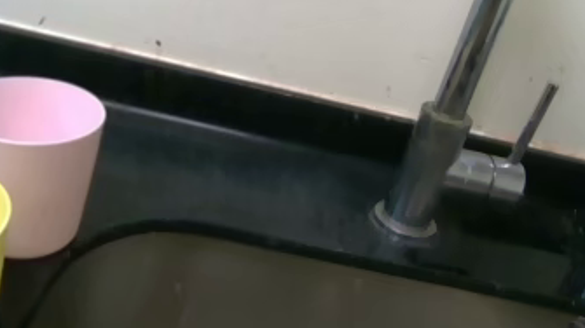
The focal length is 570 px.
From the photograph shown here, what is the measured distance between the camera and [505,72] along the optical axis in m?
0.508

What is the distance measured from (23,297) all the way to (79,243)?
0.155ft

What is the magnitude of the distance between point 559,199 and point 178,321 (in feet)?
1.251

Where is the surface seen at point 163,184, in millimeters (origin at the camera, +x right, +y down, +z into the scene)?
(-89, 14, 394)

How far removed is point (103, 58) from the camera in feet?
1.557

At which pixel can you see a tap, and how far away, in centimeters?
(491, 13), 37.7 centimeters

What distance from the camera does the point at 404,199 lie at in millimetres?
424

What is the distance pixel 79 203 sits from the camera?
314 mm

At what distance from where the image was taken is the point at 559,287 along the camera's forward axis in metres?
0.414

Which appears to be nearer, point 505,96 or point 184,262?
point 184,262

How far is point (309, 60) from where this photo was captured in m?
0.500

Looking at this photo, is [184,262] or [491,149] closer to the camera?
[184,262]

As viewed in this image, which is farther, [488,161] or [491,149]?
[491,149]

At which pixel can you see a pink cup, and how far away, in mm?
(28,161), 276 mm

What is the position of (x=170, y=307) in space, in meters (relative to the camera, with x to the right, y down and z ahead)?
(-0.069, 0.080, 0.321)

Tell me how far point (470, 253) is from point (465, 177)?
0.056m

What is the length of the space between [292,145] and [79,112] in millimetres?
209

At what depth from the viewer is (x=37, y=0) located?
0.478m

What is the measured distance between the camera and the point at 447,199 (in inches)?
18.71
